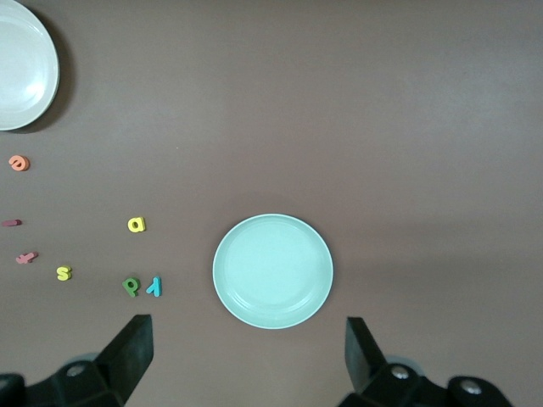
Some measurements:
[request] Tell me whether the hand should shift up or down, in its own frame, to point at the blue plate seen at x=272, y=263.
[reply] It's down.
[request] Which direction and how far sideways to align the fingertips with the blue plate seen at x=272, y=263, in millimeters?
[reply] 13 mm to the right, roughly.
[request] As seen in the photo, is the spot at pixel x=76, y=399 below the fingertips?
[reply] Yes.
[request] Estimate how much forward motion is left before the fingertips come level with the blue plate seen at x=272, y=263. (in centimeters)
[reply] Something like 38.7 cm.
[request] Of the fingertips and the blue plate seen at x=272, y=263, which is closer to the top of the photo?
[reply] The blue plate seen at x=272, y=263 is nearer the top of the photo than the fingertips.
